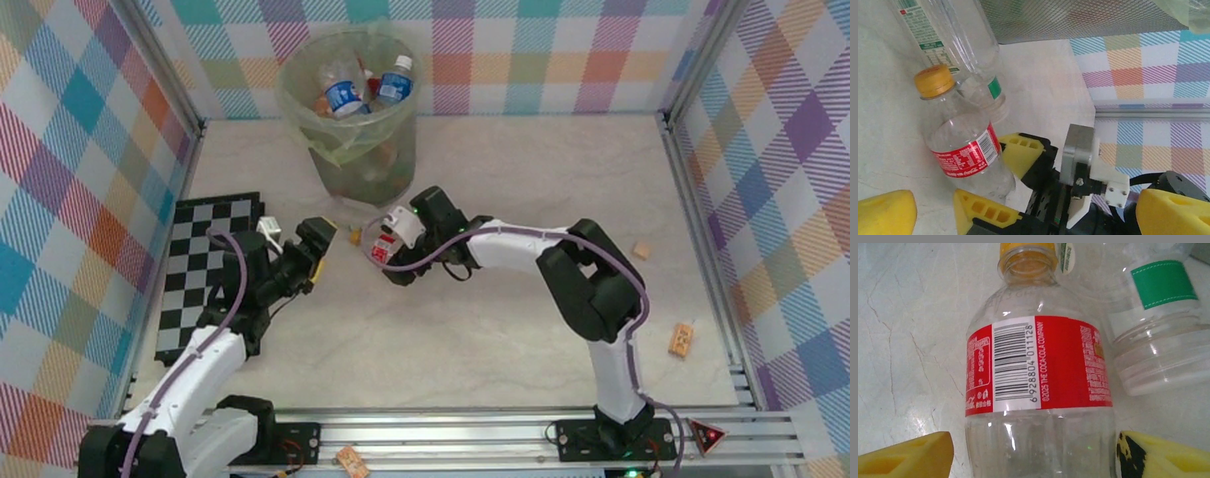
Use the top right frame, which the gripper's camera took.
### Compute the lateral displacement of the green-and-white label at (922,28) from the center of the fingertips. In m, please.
To be in line with the green-and-white label at (922,28), the fingertips should slide 0.082 m left.

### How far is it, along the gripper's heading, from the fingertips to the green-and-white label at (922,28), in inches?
The approach-axis offset between the TCP and the green-and-white label at (922,28) is 5.4 in.

